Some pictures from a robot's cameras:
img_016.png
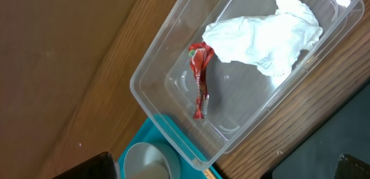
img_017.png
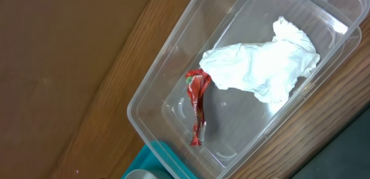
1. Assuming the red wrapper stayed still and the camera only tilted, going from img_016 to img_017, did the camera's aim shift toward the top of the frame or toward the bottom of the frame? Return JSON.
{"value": "toward the top of the frame"}
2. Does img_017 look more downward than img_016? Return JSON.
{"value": "no"}
